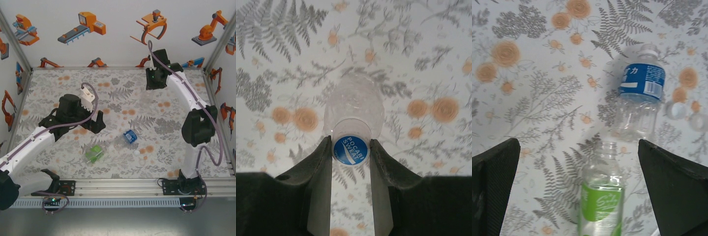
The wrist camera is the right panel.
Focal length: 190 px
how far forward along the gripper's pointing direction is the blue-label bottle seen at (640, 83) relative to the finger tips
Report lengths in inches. 5.3 in
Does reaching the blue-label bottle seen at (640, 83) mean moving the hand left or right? Right
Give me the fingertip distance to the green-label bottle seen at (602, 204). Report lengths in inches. 5.5 in
